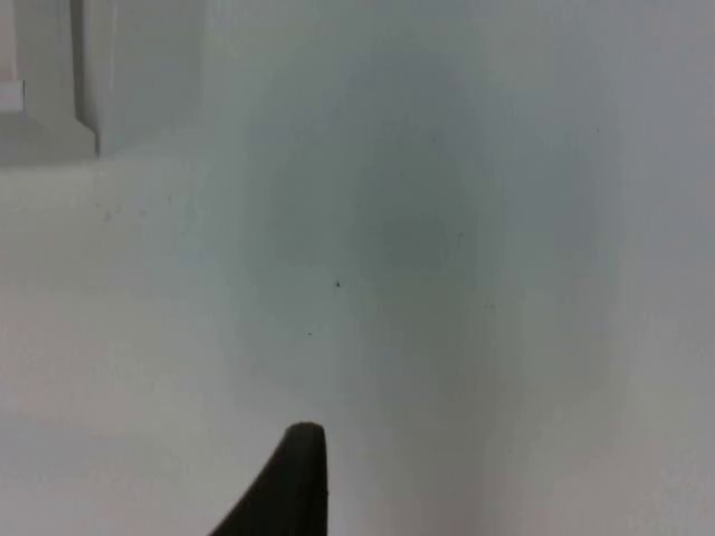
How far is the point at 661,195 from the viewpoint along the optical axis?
332 mm

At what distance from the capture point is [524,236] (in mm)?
328

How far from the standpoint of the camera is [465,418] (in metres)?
0.318

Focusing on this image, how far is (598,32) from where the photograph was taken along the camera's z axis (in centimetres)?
34.1

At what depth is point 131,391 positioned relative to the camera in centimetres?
31.6

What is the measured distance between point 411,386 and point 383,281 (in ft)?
0.168

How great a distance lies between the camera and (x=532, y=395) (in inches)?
12.58

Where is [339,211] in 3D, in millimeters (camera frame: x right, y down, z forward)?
(-8, -37, 328)

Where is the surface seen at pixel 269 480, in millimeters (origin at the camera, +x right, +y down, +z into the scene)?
(-12, 27, 96)

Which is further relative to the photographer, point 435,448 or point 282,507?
point 435,448

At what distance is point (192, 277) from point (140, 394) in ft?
0.194

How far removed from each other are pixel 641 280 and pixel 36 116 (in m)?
0.272

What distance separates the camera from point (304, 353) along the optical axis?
32.0 cm

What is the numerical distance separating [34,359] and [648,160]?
0.306 meters

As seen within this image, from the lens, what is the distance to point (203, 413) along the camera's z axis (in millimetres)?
316

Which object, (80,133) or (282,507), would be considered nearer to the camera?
(282,507)

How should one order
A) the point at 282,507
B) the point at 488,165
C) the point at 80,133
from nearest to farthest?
the point at 282,507 → the point at 80,133 → the point at 488,165

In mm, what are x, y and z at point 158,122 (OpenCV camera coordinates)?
(-96, -80, 331)

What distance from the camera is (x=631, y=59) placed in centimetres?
34.0

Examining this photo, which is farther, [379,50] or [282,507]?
[379,50]

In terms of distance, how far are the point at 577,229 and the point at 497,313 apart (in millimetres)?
56

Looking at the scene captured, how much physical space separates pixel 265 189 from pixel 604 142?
0.167m

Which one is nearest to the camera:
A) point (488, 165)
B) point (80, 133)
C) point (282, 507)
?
point (282, 507)
